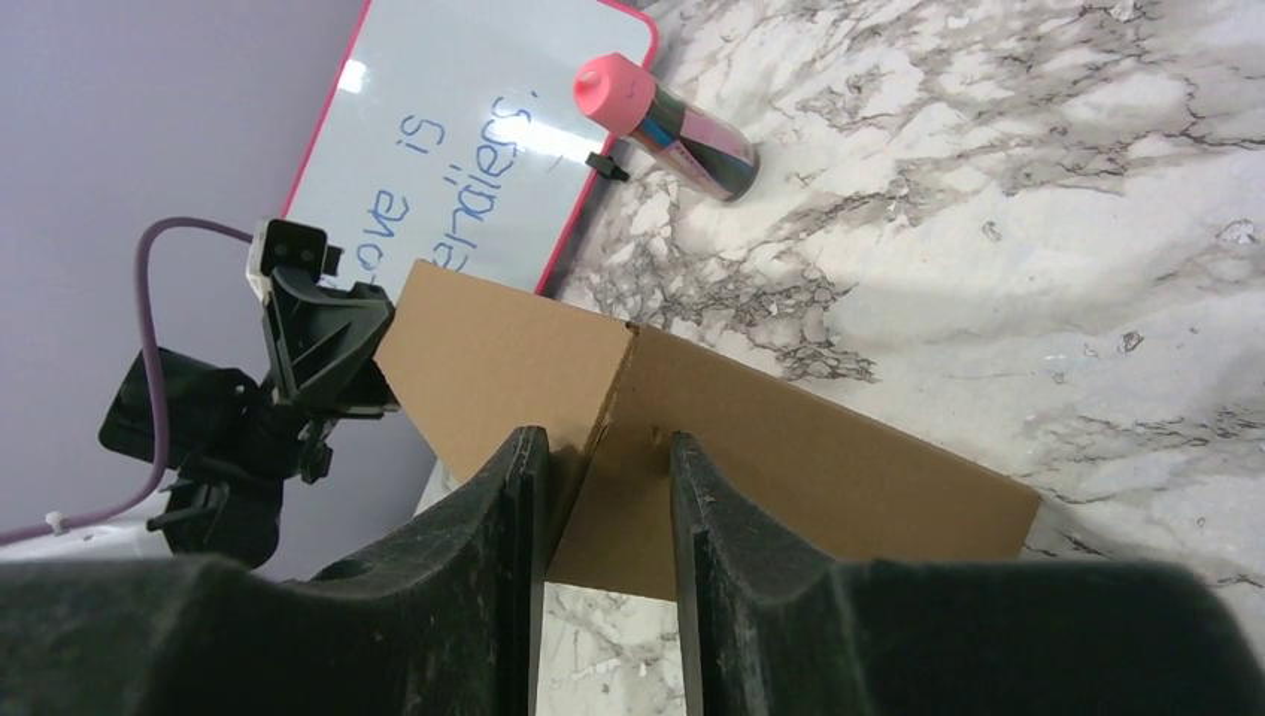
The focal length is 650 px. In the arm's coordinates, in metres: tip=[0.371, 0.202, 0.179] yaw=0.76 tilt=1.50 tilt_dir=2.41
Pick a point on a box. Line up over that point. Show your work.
Box: at (807, 448)
Where the gripper would land: (988, 572)
Error right in the picture ≈ 0.018 m, after correcting for the viewing angle (in raw pixels, the point is left of the landing spot)
Error up in the picture ≈ 0.006 m
Picture right, in the arm's axes = (cos(yaw), sin(yaw)) = (cos(0.76), sin(0.76)) = (0.725, 0.689)
Picture up, in the arm's axes = (-sin(yaw), cos(yaw)) = (-0.689, 0.725)
Move = error right * picture right + error up * picture up = 0.018 * (0.725, 0.689) + 0.006 * (-0.689, 0.725) = (0.009, 0.017) m
Goal = tip + move = (0.371, 0.202) + (0.009, 0.017) = (0.380, 0.219) m
Length of the move = sqrt(0.009^2 + 0.017^2) = 0.019 m
Lined up to begin with (within 0.02 m)? 0.019 < 0.02, so yes
